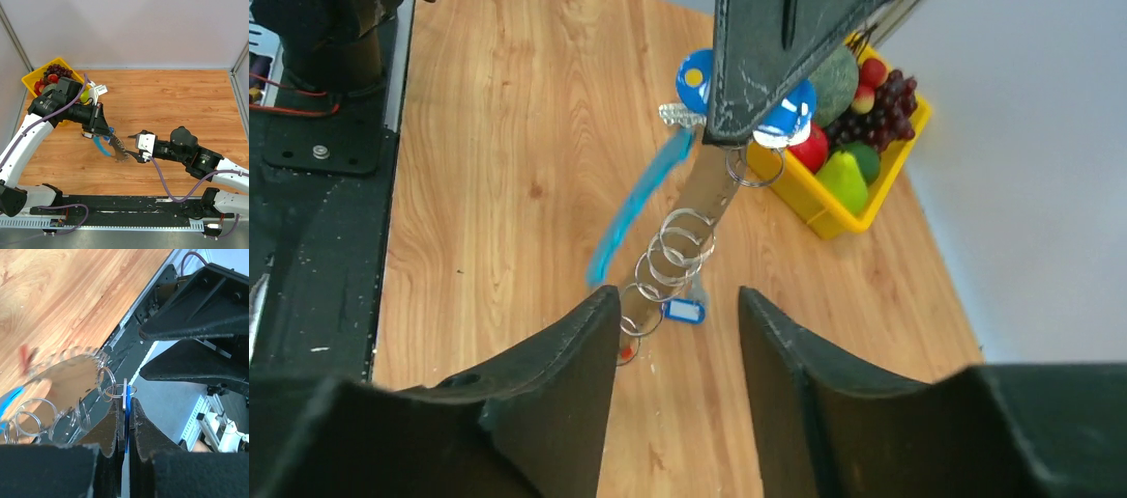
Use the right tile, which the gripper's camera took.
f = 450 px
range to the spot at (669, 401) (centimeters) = 39.2
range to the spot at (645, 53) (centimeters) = 57.6
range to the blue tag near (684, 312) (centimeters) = 43.2
